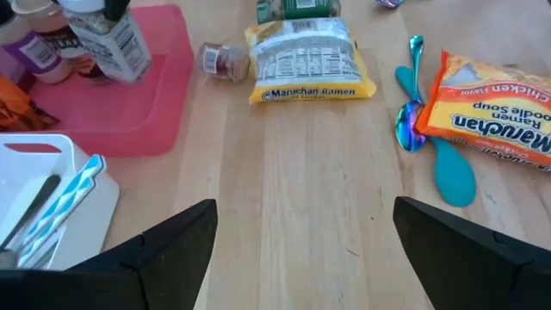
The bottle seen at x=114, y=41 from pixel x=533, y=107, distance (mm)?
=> 391
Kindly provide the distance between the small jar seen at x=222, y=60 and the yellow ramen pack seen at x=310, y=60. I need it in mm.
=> 106
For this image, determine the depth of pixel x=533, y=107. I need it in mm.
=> 255
